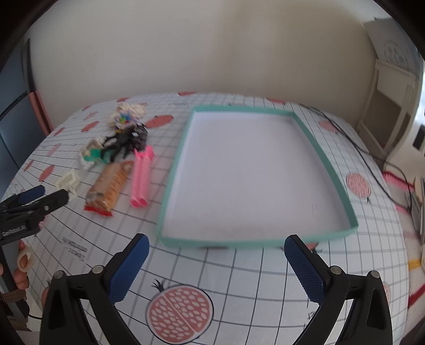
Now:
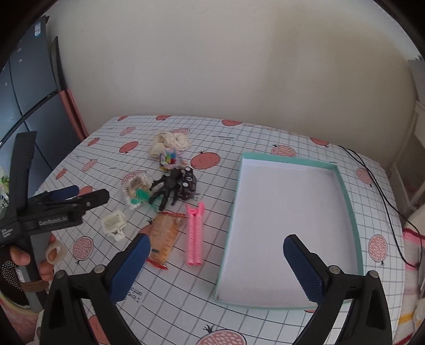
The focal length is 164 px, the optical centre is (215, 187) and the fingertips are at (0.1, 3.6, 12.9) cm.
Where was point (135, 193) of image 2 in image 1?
[89, 152]
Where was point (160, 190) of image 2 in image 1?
[112, 145]
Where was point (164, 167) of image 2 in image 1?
[118, 129]
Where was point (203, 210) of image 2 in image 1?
[152, 155]
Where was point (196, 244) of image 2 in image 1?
[140, 181]
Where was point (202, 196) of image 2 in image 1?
[152, 147]
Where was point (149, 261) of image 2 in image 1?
[93, 210]
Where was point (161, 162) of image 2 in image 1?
[116, 125]
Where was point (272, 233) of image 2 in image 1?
[227, 171]
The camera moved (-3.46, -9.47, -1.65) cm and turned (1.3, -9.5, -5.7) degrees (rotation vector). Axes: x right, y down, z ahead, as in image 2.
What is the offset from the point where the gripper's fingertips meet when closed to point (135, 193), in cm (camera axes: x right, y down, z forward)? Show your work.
In image 1: (89, 152)
Lens distortion: too large to triangulate
Depth by eye: about 30.3 cm
Right of the camera: about -16.2 cm
Down from the camera: about 1.2 cm
From the fingertips = (right, down, depth) - fingertips = (-16.2, 1.2, 30.3) - (0.1, 3.6, 12.9) = (-16.3, -2.4, 17.4) cm
Between the fingers? no
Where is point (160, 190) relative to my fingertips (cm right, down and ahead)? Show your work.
In image 1: (112, 145)
Lens distortion: too large to triangulate
Depth by eye: about 29.7 cm
Right of the camera: about -10.4 cm
Down from the camera: about 0.7 cm
From the fingertips = (right, down, depth) - fingertips = (-10.4, 0.7, 29.7) - (0.1, 3.6, 12.9) = (-10.5, -2.9, 16.8) cm
Between the fingers? no
